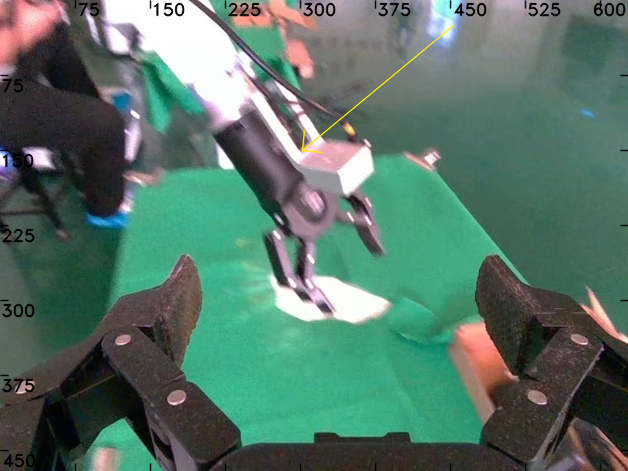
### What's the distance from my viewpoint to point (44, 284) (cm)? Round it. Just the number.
148

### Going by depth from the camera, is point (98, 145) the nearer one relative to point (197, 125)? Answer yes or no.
yes

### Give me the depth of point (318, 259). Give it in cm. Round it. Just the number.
64

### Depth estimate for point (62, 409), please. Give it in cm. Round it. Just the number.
9

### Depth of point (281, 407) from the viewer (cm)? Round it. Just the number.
46

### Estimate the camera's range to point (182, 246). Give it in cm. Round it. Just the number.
64

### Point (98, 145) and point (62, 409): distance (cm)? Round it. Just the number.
148

